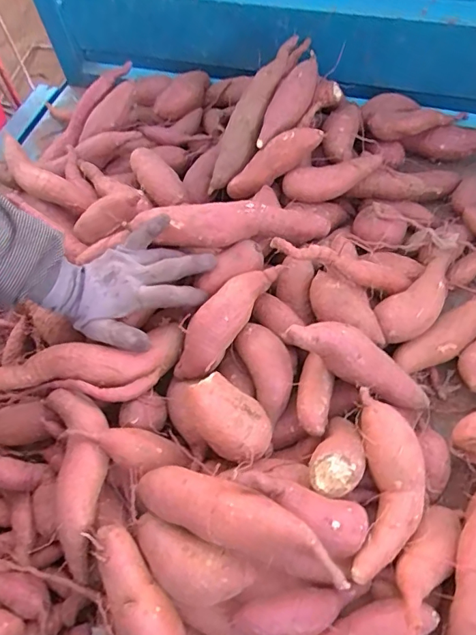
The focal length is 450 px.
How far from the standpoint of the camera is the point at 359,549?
35.7cm

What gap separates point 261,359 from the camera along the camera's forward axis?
44.2 cm

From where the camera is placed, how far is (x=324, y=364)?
0.442 metres

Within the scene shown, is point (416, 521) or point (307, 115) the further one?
point (307, 115)

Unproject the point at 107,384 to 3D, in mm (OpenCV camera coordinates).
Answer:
(-126, 64, 436)

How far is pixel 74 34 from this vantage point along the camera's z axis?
745 millimetres

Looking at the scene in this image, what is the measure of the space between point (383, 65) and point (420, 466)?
55.0cm

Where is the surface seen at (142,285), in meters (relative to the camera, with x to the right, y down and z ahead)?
(-0.097, -0.033, 0.460)

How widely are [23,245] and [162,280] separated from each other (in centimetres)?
13.3

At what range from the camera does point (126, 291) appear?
453 mm

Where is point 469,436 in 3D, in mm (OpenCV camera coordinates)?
(219, 112, 427)

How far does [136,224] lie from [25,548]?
0.336 meters

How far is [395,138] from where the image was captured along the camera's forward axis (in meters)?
0.636

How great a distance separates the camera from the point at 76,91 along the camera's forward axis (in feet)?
2.723

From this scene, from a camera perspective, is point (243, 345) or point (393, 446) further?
point (243, 345)

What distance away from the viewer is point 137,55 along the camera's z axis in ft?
2.465

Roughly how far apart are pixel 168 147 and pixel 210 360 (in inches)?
14.68

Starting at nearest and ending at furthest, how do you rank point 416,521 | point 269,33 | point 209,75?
point 416,521 → point 269,33 → point 209,75

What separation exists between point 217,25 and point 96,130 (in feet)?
0.776

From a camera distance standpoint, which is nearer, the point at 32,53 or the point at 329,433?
the point at 329,433

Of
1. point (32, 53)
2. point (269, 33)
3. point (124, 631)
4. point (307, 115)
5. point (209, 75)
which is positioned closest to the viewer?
point (124, 631)

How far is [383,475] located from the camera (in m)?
0.386

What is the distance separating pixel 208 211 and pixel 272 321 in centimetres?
13.4
